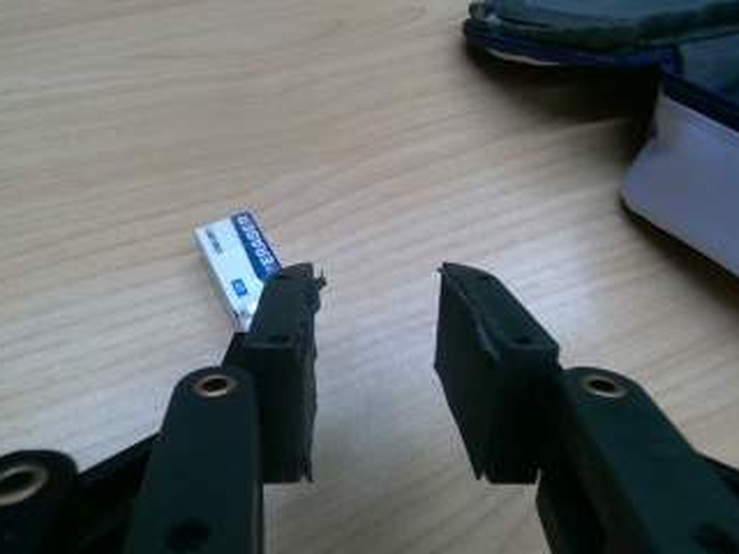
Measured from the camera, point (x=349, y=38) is 229 mm away.
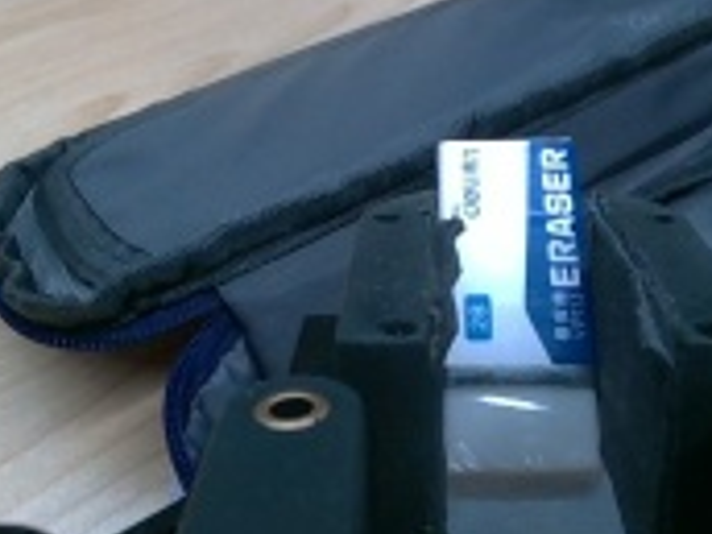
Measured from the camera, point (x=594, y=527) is 174 mm away.
